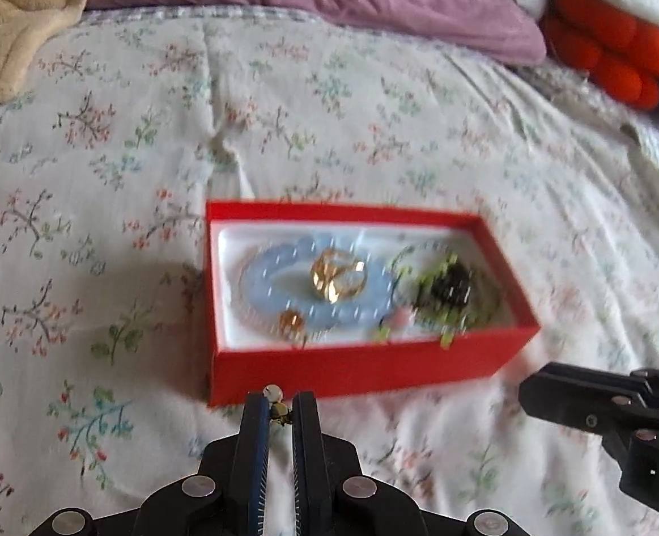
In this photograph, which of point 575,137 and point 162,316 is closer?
point 162,316

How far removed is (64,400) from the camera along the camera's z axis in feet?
0.552

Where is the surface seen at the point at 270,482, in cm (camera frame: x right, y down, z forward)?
(-2.7, 10.3, 18.0)

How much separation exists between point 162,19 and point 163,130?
20.3cm

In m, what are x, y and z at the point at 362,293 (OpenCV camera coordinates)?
(0.017, 0.013, 0.217)

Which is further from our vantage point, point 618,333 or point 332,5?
point 332,5

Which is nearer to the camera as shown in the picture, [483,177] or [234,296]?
[234,296]

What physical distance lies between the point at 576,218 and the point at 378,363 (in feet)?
1.081

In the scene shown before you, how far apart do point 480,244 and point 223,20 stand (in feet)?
1.265

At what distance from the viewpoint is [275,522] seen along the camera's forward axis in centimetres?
16.7

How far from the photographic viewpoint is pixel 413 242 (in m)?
0.255

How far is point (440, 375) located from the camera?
0.223 meters

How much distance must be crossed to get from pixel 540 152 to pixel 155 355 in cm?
46.6

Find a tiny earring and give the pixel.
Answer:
(277, 408)

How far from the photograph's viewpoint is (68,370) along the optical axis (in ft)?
0.584

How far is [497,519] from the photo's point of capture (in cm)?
6.5

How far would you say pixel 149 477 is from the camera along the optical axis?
15.8 cm

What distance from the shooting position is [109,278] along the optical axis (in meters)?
0.221
